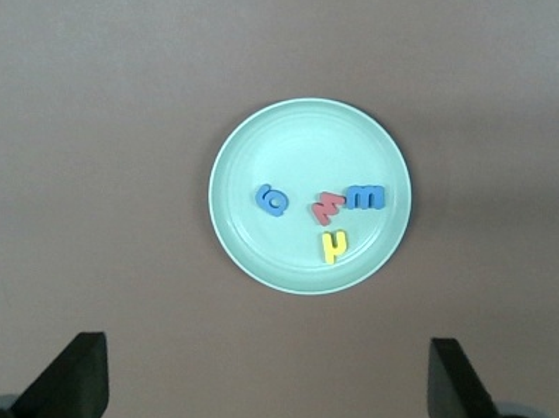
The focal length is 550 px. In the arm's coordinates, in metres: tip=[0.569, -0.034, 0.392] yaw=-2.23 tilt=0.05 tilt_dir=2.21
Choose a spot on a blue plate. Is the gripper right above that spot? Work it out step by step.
Blue plate: pixel (304, 148)
Going straight down, the gripper lands at: (299, 167)
Gap right in the picture ~ 0.006 m
Gap up in the picture ~ 0.020 m
Picture right, in the arm's axes = (cos(yaw), sin(yaw)) = (cos(-2.23), sin(-2.23)) = (-0.612, -0.790)
Picture up, in the arm's axes = (-sin(yaw), cos(yaw)) = (0.790, -0.612)
Move = gap right * picture right + gap up * picture up = 0.006 * (-0.612, -0.790) + 0.020 * (0.790, -0.612) = (0.012, -0.017) m
New position = tip + move = (0.569, -0.034) + (0.012, -0.017) = (0.581, -0.051) m
Distance to move = sqrt(0.012**2 + (-0.017)**2) = 0.021 m
Lined up (within 0.02 m)? 0.021 >= 0.02, so no
